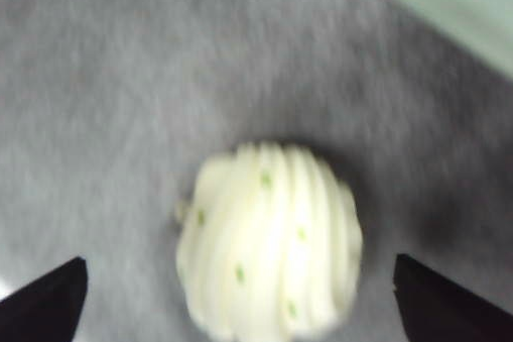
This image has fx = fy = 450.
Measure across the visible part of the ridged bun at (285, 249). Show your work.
Physical size ~ 5.2 cm
Edge pixels: (176, 249), (362, 249)
Size in the image = 362 - 176 = 186 px
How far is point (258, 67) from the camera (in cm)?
14.2
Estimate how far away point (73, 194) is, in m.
0.155
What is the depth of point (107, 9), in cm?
14.9
